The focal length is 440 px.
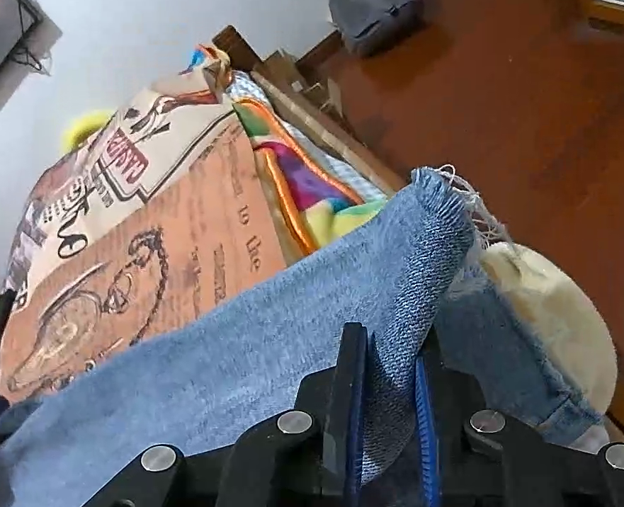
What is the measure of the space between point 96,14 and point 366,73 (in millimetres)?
1071

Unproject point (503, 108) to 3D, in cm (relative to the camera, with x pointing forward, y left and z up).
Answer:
(95.5, -46.2, 35.7)

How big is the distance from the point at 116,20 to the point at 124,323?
1.522m

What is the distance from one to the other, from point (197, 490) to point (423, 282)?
7.9 centimetres

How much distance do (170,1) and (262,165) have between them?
4.727ft

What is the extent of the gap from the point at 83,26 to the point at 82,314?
57.59 inches

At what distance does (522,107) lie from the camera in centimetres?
91.8

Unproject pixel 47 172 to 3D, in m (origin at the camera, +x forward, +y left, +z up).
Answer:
(0.918, 0.656, 0.185)

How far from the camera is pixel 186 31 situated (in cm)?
150.5

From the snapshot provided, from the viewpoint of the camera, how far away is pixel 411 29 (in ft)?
4.778

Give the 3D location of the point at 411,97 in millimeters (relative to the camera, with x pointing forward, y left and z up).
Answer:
(1212, -285, 464)

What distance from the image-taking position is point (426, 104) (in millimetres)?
1148

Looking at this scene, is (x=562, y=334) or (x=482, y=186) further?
(x=482, y=186)

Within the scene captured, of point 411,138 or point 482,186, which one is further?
point 411,138

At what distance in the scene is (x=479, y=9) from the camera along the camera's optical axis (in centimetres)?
128.0

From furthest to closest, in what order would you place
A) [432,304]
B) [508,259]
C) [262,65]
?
[262,65] > [508,259] > [432,304]

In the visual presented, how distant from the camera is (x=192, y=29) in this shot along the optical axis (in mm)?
1509

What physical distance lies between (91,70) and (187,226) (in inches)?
58.42

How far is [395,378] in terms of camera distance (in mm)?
110

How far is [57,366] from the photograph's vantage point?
32.4 cm

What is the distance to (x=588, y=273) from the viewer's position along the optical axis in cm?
62.7

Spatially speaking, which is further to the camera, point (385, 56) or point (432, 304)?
point (385, 56)

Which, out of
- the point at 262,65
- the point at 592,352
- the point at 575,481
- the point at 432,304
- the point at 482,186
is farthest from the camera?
the point at 262,65
